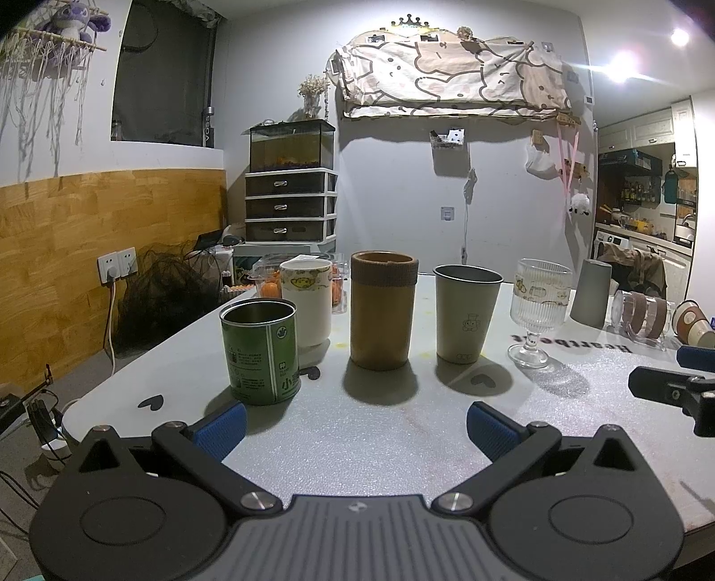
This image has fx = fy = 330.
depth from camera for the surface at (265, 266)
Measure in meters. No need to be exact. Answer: 0.56 meters
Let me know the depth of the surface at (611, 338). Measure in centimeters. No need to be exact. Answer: 44 centimeters
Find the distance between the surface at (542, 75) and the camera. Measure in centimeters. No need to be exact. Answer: 90 centimeters
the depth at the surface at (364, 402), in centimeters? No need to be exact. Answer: 31 centimeters
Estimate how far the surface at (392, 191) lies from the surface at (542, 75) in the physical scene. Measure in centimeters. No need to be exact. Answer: 85 centimeters
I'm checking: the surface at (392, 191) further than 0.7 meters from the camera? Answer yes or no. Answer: yes
